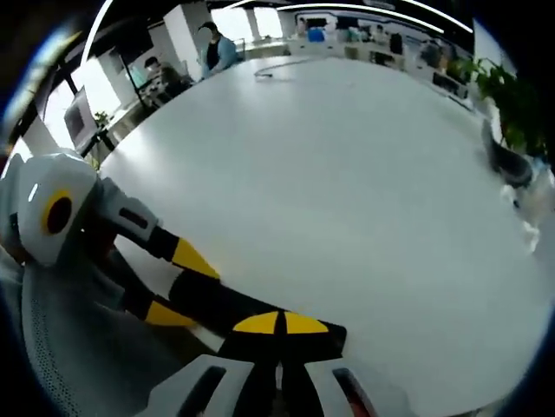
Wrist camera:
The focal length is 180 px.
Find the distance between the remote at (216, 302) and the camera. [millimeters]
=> Roughly 134 mm.
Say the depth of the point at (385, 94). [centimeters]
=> It's roughly 31.9 cm from the lens.
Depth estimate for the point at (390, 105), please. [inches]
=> Roughly 11.2 in from the viewpoint.
